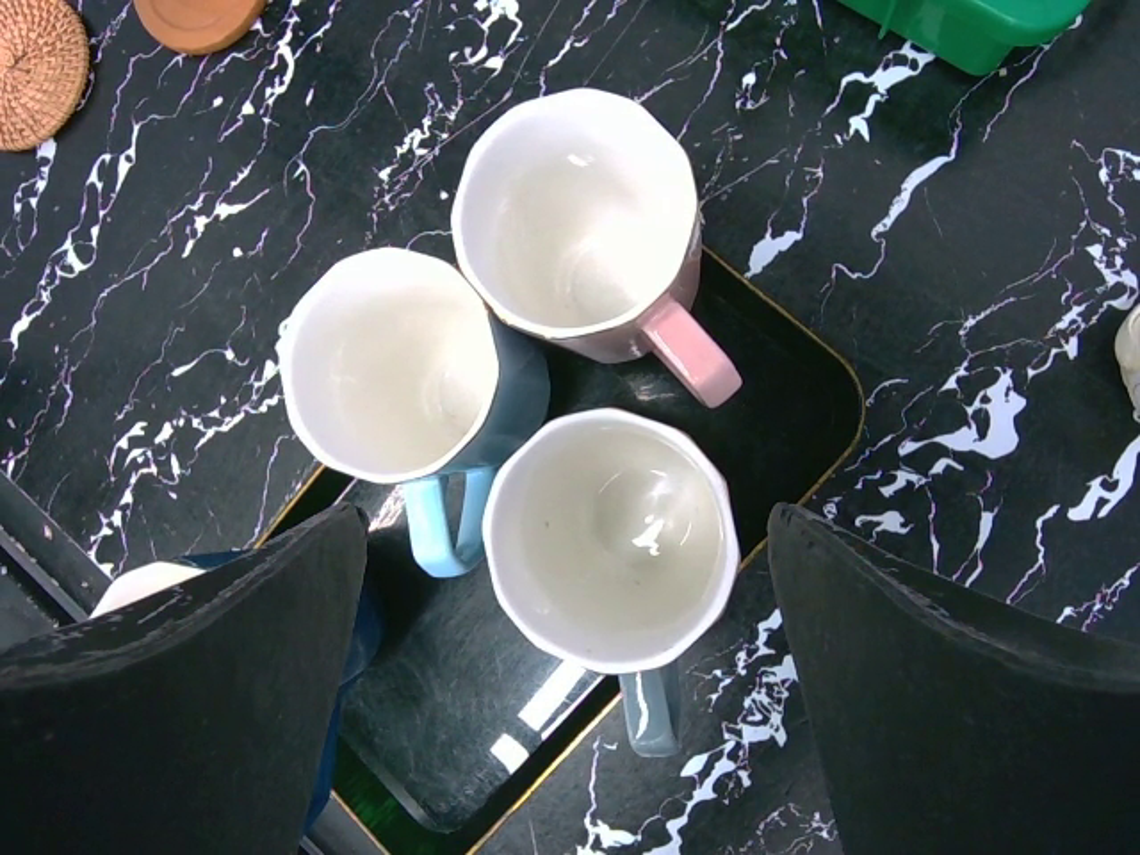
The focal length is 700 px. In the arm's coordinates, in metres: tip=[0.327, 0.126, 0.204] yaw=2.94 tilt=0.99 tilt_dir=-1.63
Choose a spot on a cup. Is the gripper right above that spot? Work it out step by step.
Cup: pixel (576, 214)
Going straight down, the gripper lands at: (652, 514)
Error right in the picture ≈ -0.026 m
Error up in the picture ≈ 0.128 m
Picture right, in the arm's axes = (cos(yaw), sin(yaw)) = (cos(2.94), sin(2.94)) = (-0.980, 0.200)
Picture up, in the arm's axes = (-sin(yaw), cos(yaw)) = (-0.200, -0.980)
Move = error right × picture right + error up × picture up = -0.026 × (-0.980, 0.200) + 0.128 × (-0.200, -0.980) = (0.000, -0.131) m
Goal = tip + move = (0.327, 0.126) + (0.000, -0.131) = (0.327, -0.005) m
Length of the move = √(0.000² + (-0.131)²) = 0.131 m
Lined up (within 0.02 m)? 0.131 ≥ 0.02, so no
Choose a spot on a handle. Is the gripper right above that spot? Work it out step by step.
Handle: pixel (686, 348)
Going straight down, the gripper lands at: (652, 514)
Error right in the picture ≈ 0.022 m
Error up in the picture ≈ 0.056 m
Picture right, in the arm's axes = (cos(yaw), sin(yaw)) = (cos(2.94), sin(2.94)) = (-0.980, 0.200)
Picture up, in the arm's axes = (-sin(yaw), cos(yaw)) = (-0.200, -0.980)
Move = error right × picture right + error up × picture up = 0.022 × (-0.980, 0.200) + 0.056 × (-0.200, -0.980) = (-0.033, -0.050) m
Goal = tip + move = (0.327, 0.126) + (-0.033, -0.050) = (0.294, 0.076) m
Length of the move = √((-0.033)² + (-0.050)²) = 0.060 m
Lined up (within 0.02 m)? 0.060 ≥ 0.02, so no
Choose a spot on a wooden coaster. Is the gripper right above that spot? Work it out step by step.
Wooden coaster: pixel (184, 25)
Going straight down, the gripper lands at: (652, 514)
Error right in the picture ≈ -0.265 m
Error up in the picture ≈ 0.281 m
Picture right, in the arm's axes = (cos(yaw), sin(yaw)) = (cos(2.94), sin(2.94)) = (-0.980, 0.200)
Picture up, in the arm's axes = (-sin(yaw), cos(yaw)) = (-0.200, -0.980)
Move = error right × picture right + error up × picture up = -0.265 × (-0.980, 0.200) + 0.281 × (-0.200, -0.980) = (0.203, -0.328) m
Goal = tip + move = (0.327, 0.126) + (0.203, -0.328) = (0.530, -0.202) m
Length of the move = √(0.203² + (-0.328)²) = 0.386 m
Lined up (within 0.02 m)? 0.386 ≥ 0.02, so no
